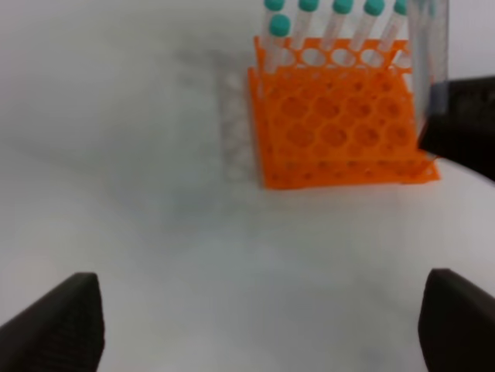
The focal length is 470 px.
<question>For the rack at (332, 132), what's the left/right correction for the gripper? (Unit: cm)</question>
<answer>8.5 cm right</answer>
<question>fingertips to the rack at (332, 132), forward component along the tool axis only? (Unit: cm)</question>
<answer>about 37.9 cm</answer>
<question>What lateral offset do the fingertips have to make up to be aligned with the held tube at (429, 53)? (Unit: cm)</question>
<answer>8.2 cm right</answer>
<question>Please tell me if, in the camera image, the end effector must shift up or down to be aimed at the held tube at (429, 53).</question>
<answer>up</answer>
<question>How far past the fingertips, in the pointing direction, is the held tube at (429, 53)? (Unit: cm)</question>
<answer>about 12.9 cm</answer>
